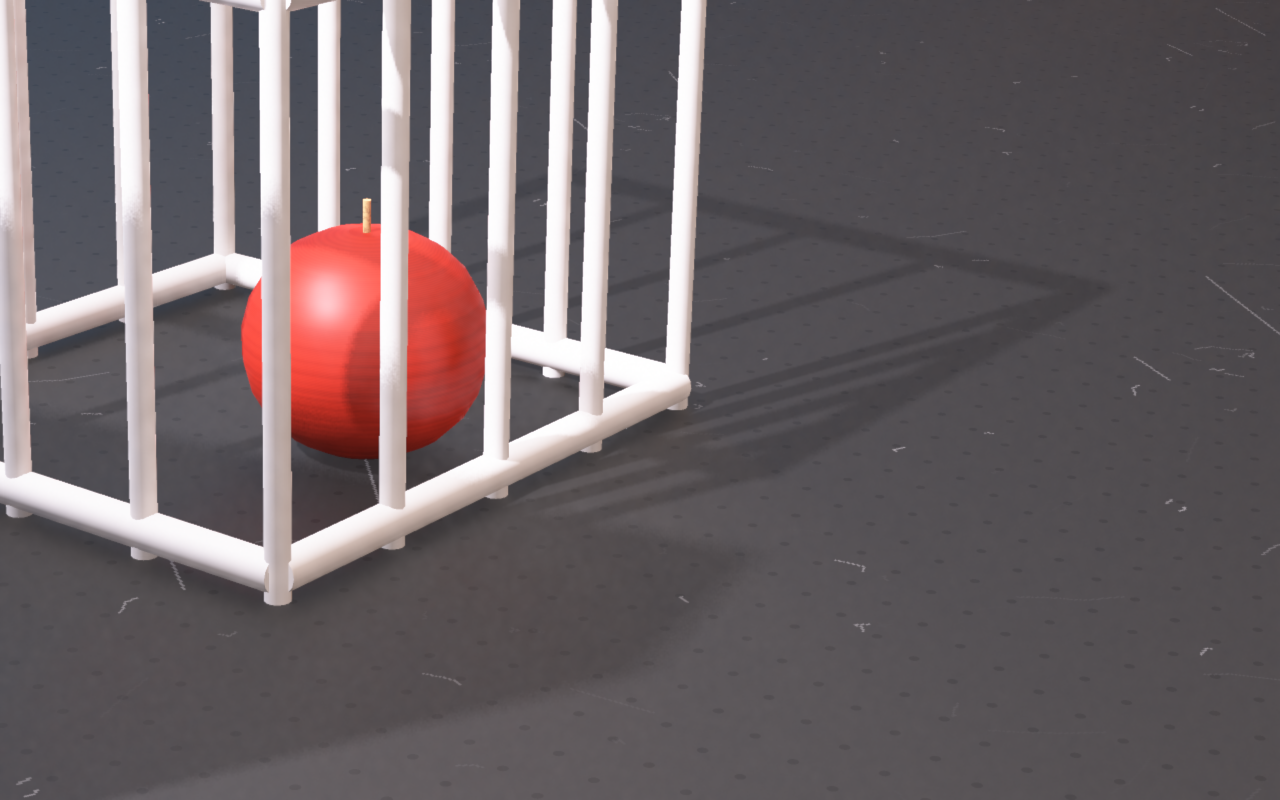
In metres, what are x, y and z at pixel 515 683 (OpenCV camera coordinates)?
(-0.032, 0.074, 0.726)

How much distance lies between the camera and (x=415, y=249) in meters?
0.851

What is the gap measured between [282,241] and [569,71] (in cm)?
20.7

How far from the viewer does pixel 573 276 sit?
105.8 centimetres

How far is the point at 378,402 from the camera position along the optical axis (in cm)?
83.7

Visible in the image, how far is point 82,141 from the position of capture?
121.4 cm

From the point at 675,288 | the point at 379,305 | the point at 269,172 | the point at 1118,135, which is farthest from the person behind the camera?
the point at 1118,135

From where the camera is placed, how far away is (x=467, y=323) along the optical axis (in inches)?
33.45

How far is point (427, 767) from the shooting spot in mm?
680

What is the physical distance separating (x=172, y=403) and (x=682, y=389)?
16.7 cm

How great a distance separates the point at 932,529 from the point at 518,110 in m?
0.512

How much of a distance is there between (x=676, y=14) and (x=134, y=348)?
30.63 inches

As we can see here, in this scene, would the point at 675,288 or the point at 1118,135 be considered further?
the point at 1118,135

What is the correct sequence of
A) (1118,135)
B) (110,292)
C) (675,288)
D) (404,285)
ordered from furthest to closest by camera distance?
(1118,135) → (110,292) → (675,288) → (404,285)

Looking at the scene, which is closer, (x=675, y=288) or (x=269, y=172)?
(x=269, y=172)

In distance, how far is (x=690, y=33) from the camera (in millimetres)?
881

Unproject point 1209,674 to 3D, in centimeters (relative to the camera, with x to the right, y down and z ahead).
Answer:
(15.3, 7.4, 74.8)

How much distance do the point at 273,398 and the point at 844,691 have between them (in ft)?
0.560

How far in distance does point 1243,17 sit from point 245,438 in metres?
0.846

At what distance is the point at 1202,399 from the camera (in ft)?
3.133

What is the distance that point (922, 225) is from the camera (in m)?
1.142

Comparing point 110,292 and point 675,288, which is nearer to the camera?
point 675,288

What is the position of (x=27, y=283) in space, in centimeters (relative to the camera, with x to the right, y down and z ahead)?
(-20.6, -3.9, 93.9)
